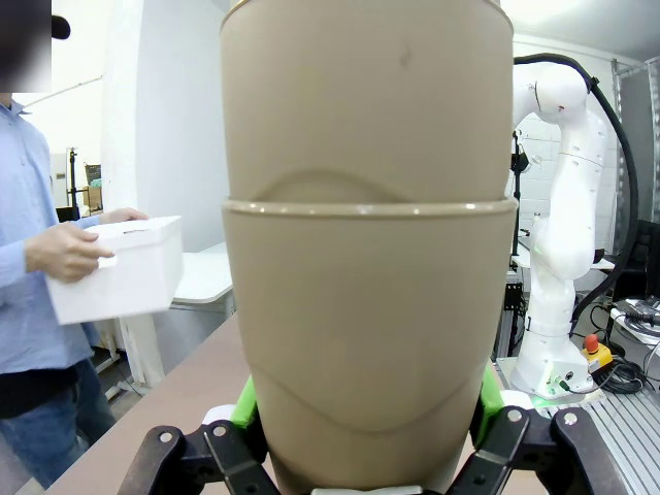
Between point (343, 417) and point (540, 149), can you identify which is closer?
point (343, 417)

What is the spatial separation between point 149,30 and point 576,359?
7.805 feet

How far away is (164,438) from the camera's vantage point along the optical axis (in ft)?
0.288

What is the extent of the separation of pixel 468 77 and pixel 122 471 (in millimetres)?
524

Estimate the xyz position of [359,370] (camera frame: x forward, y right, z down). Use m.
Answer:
(0.077, 0.006, 0.025)

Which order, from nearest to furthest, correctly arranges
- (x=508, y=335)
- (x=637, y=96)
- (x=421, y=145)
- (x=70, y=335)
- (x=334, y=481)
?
1. (x=421, y=145)
2. (x=334, y=481)
3. (x=70, y=335)
4. (x=508, y=335)
5. (x=637, y=96)

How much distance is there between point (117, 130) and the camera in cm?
169.3

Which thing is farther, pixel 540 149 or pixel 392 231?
pixel 540 149

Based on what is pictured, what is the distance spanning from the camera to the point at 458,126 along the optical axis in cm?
6.5

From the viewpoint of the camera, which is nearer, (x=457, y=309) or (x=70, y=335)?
(x=457, y=309)

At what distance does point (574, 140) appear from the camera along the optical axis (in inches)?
24.75

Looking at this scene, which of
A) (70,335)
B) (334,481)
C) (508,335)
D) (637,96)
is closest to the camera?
(334,481)

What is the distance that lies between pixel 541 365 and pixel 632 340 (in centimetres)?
42.7

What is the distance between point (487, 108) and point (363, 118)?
26 millimetres

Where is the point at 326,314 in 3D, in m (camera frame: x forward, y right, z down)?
(0.074, -0.001, 0.012)

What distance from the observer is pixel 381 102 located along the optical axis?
0.063 m

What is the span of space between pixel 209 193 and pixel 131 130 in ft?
3.342

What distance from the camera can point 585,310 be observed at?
268.3 cm

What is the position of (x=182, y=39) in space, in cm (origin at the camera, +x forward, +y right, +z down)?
(202.6, -97.7, -140.1)

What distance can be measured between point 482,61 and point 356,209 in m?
0.040

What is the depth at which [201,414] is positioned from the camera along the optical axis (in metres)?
0.514

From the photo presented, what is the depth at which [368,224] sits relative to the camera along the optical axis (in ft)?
0.219

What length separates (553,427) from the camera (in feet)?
0.274
